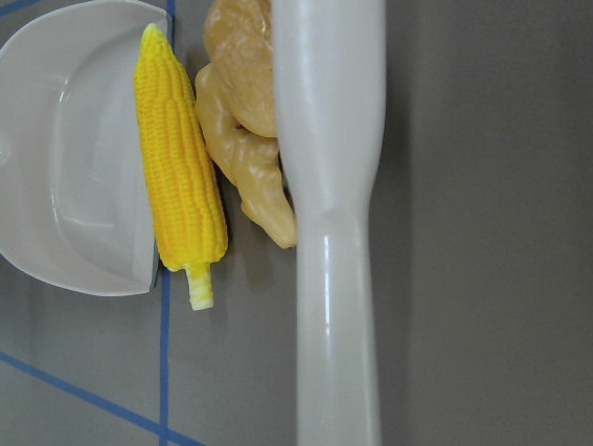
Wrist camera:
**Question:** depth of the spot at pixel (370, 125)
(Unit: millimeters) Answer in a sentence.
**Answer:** The distance from the camera to the spot at pixel (370, 125) is 140 mm.

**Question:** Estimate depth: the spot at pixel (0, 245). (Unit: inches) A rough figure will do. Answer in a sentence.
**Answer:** The depth of the spot at pixel (0, 245) is 16 in.

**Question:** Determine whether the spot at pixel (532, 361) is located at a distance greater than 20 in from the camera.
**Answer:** no

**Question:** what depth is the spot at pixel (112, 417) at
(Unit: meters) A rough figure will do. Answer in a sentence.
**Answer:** The distance from the camera to the spot at pixel (112, 417) is 0.44 m.

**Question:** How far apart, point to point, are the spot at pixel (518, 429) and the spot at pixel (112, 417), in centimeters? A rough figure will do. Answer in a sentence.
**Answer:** The spot at pixel (518, 429) and the spot at pixel (112, 417) sit about 35 cm from each other.

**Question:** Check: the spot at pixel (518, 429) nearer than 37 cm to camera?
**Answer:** yes

